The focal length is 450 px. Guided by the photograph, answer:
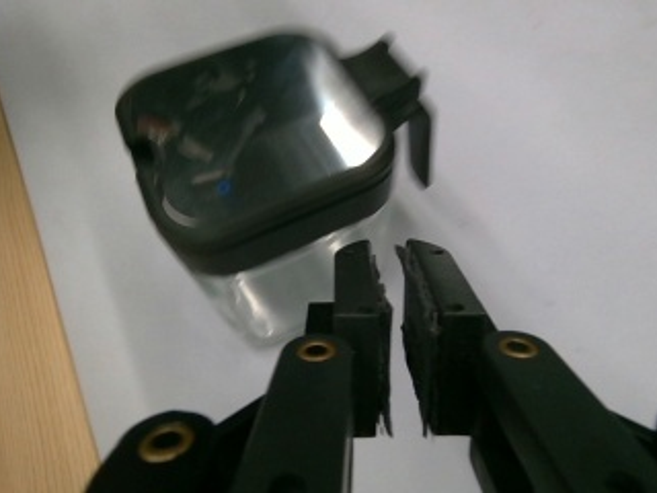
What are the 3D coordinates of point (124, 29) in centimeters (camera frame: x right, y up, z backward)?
(-13.5, 14.3, -30.0)

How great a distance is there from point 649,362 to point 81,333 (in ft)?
0.781

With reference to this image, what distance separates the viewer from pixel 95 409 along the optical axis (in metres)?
0.180

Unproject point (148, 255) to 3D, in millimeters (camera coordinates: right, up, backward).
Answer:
(-84, -4, -213)

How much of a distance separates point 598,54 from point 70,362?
0.331 meters

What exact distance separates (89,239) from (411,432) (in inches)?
6.79

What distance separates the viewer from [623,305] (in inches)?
7.36

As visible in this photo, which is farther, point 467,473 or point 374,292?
point 467,473

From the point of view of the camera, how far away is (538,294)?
0.629 ft

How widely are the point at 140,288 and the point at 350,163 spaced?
4.98 inches

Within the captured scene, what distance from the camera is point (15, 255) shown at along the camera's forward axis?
0.720 feet

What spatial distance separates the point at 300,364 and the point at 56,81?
0.291m

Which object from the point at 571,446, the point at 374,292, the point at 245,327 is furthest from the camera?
the point at 245,327

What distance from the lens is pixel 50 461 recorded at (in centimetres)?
17.2

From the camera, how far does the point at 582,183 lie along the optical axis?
219mm

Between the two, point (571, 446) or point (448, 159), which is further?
point (448, 159)

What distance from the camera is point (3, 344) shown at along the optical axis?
19.7cm

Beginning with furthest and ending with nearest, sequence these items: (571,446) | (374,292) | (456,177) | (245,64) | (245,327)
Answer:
(456,177) → (245,327) → (245,64) → (374,292) → (571,446)

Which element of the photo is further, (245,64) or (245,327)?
(245,327)

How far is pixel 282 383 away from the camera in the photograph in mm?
62

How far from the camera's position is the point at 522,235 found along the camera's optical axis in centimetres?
20.7

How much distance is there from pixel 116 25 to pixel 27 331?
211 mm

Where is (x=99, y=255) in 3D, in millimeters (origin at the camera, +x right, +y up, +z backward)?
(-107, -4, -215)
